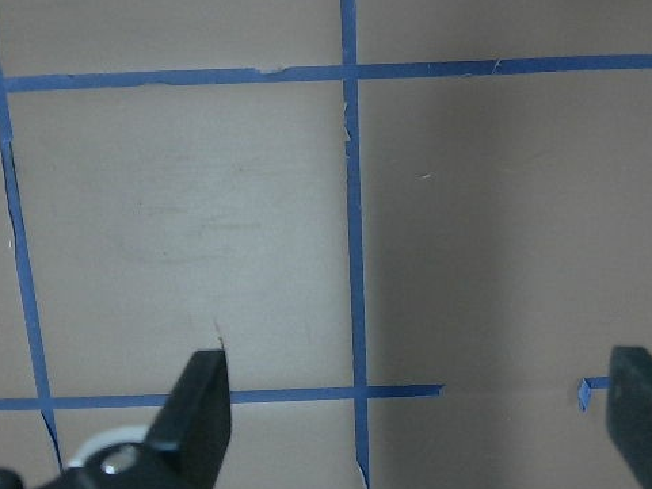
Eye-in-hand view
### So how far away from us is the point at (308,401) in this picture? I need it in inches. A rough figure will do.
It's roughly 19 inches from the lens.

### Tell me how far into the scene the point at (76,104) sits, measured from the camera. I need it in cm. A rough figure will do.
Somewhere near 44 centimetres.

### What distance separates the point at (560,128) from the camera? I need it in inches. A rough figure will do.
Looks like 17 inches.

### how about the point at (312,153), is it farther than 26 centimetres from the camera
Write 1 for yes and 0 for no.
1

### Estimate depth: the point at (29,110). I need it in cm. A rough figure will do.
Depth: 44 centimetres.

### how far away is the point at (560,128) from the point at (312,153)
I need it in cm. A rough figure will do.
Approximately 17 centimetres.

